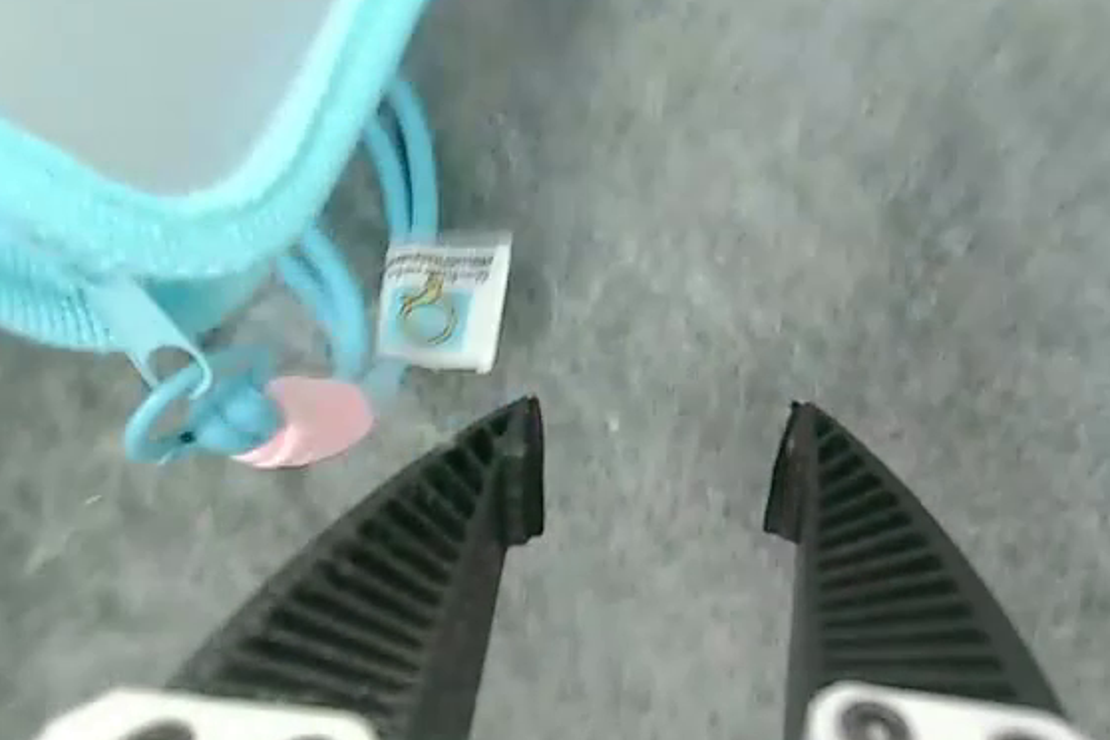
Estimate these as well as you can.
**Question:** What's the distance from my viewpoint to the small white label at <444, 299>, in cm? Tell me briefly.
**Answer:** 21.5 cm, roughly.

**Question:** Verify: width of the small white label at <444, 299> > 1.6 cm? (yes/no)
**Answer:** yes

